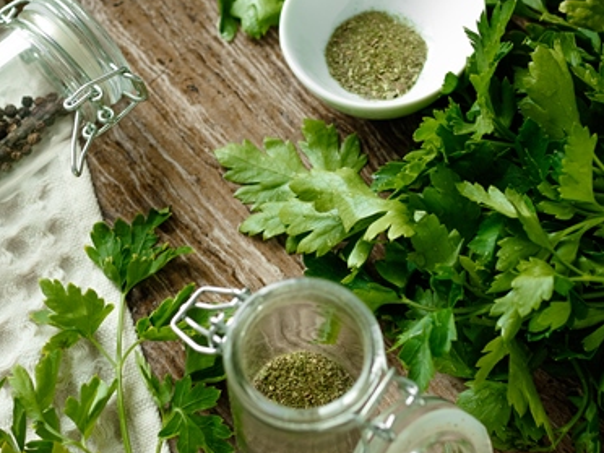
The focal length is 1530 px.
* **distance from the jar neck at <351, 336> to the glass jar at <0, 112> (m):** 0.154
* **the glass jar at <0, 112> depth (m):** 0.545
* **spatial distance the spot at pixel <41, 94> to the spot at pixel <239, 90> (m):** 0.074
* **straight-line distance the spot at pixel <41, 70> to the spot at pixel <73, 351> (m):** 0.101
